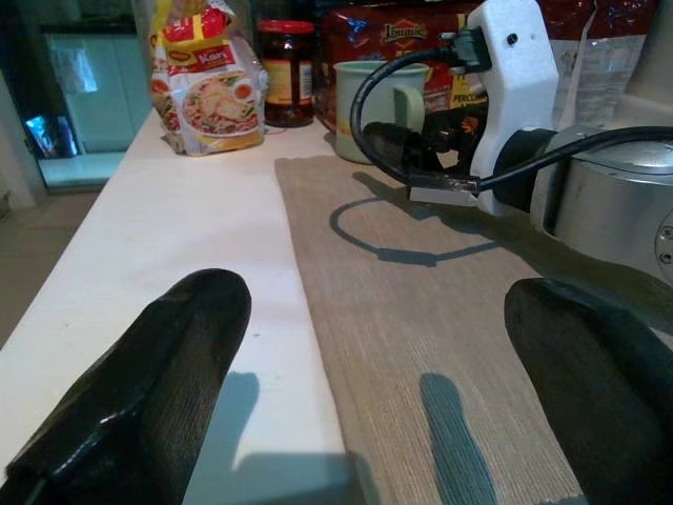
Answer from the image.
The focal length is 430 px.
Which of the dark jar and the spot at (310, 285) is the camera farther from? The dark jar lies farther out.
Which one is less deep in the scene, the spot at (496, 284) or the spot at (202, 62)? The spot at (496, 284) is closer to the camera.
